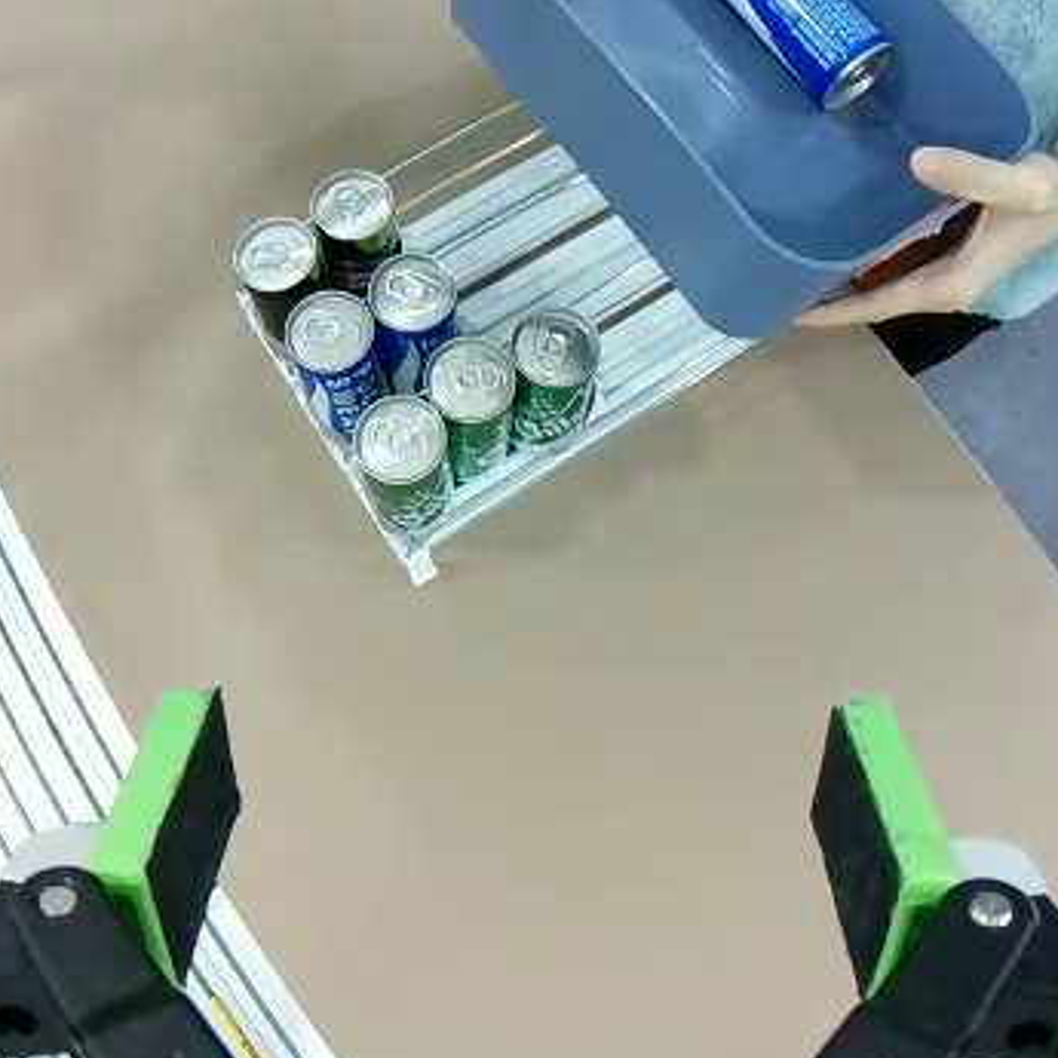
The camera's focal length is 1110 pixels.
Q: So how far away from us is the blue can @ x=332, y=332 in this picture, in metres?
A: about 0.628 metres
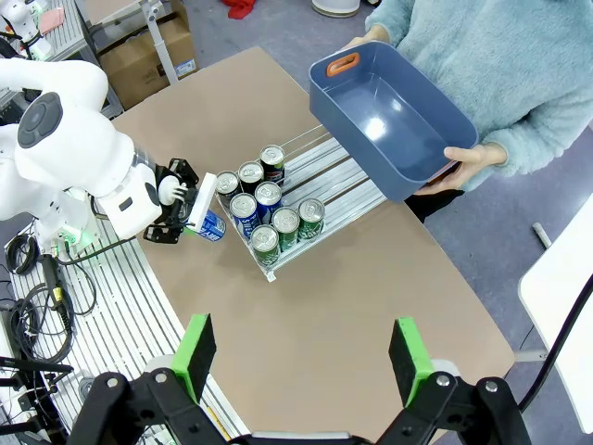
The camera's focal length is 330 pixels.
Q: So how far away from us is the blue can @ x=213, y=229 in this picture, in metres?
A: about 0.607 metres
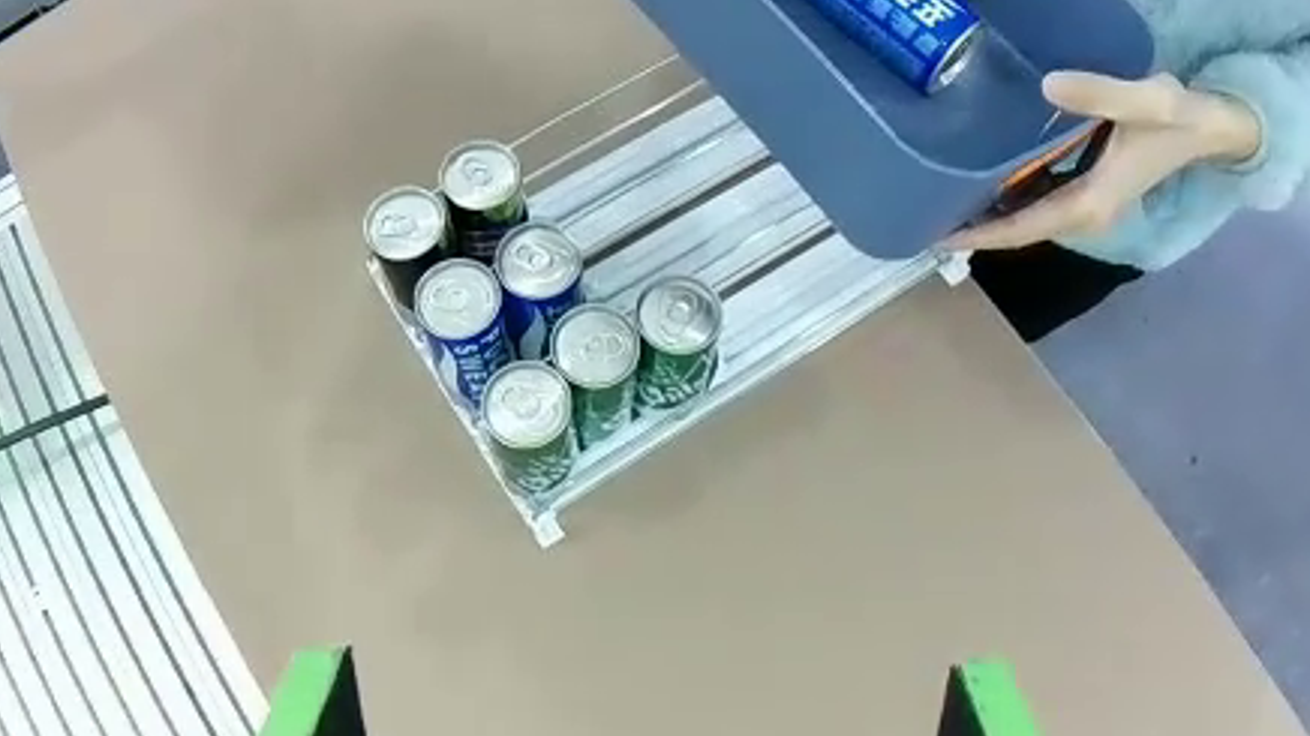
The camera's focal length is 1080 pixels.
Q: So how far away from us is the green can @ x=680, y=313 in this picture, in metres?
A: about 0.630 metres
